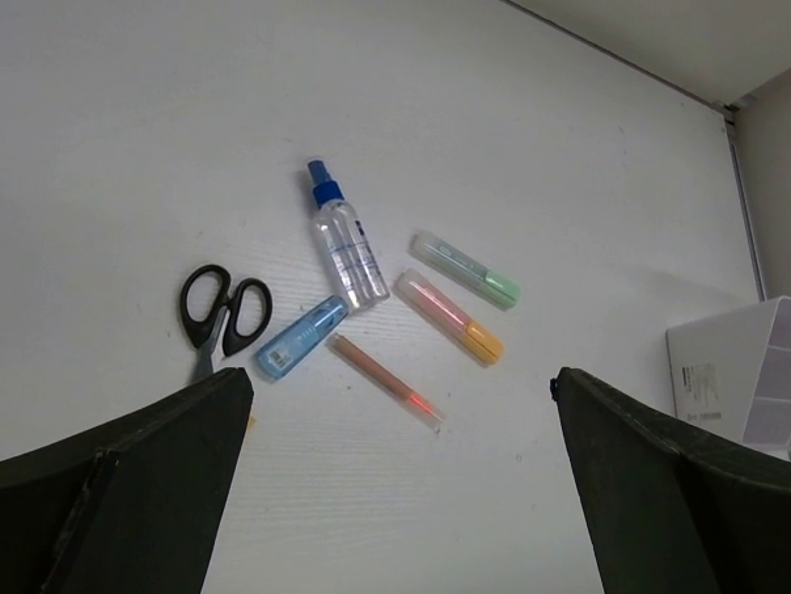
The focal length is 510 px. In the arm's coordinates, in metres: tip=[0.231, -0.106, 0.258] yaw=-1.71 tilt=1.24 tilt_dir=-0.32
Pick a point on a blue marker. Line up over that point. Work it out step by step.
Blue marker: at (280, 354)
Where the gripper would land: (247, 438)
Offset right in the image: about 0.016 m
Offset up in the image: about 0.059 m
Image right, in the arm's axes = (cos(yaw), sin(yaw)) = (cos(-1.71), sin(-1.71)) = (-0.139, -0.990)
Image up, in the arm's axes = (-sin(yaw), cos(yaw)) = (0.990, -0.139)
Move = offset right * image right + offset up * image up = 0.016 * (-0.139, -0.990) + 0.059 * (0.990, -0.139) = (0.056, -0.024) m
Goal = tip + move = (0.231, -0.106) + (0.056, -0.024) = (0.287, -0.130) m
Distance to move = sqrt(0.056^2 + (-0.024)^2) = 0.061 m
Lined up before moving (within 0.02 m)? 0.061 >= 0.02, so no
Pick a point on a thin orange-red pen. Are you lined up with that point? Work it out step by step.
Thin orange-red pen: at (356, 357)
Where the gripper would land: (247, 438)
Offset right in the image: about 0.078 m
Offset up in the image: about 0.065 m
Image right, in the arm's axes = (cos(yaw), sin(yaw)) = (cos(-1.71), sin(-1.71)) = (-0.139, -0.990)
Image up, in the arm's axes = (-sin(yaw), cos(yaw)) = (0.990, -0.139)
Move = offset right * image right + offset up * image up = 0.078 * (-0.139, -0.990) + 0.065 * (0.990, -0.139) = (0.054, -0.086) m
Goal = tip + move = (0.231, -0.106) + (0.054, -0.086) = (0.285, -0.192) m
Distance to move = sqrt(0.054^2 + (-0.086)^2) = 0.102 m
Lined up (within 0.02 m)? 0.102 >= 0.02, so no
